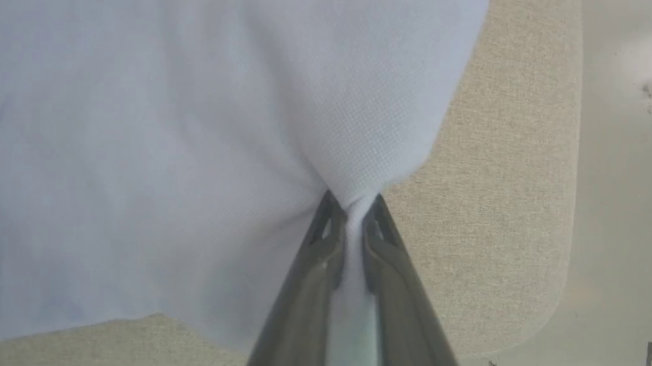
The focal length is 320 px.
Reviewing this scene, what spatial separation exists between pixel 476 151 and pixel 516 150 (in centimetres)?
3.4

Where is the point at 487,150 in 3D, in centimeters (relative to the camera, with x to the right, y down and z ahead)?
(11.4, -2.3, 21.9)

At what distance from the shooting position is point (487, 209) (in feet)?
0.717

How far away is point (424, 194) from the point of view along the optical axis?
0.689ft

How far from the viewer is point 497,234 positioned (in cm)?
22.0

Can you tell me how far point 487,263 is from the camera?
22.0cm

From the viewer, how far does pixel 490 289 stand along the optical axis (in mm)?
223

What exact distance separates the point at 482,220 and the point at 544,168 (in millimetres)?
66

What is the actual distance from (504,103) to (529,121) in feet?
0.083

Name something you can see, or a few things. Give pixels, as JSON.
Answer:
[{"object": "garment", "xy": [153, 131]}]

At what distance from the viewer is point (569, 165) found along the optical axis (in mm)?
232

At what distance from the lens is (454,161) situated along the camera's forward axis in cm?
21.3

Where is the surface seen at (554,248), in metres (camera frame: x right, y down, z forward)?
(0.171, 0.050, 0.230)

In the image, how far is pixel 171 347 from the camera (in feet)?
0.604
